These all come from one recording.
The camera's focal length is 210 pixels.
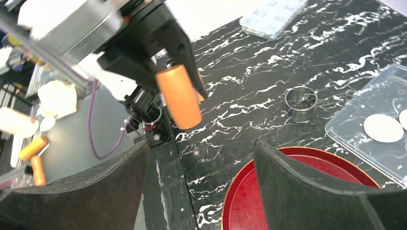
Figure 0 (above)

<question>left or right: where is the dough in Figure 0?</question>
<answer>right</answer>
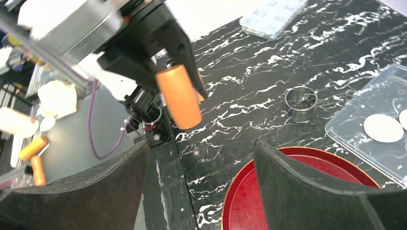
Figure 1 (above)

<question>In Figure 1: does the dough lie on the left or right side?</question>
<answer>right</answer>
